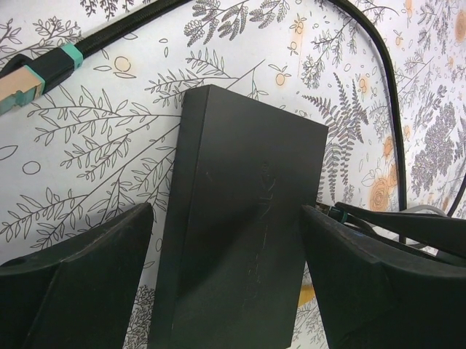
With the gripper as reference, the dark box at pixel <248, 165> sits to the right.
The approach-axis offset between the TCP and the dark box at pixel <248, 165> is 1 in.
